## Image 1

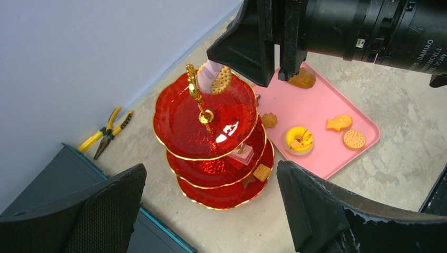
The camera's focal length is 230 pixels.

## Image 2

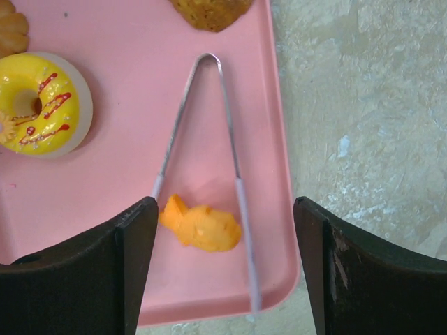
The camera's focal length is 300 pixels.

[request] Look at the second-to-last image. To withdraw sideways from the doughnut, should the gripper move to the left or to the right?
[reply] Left
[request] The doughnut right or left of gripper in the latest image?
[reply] Left
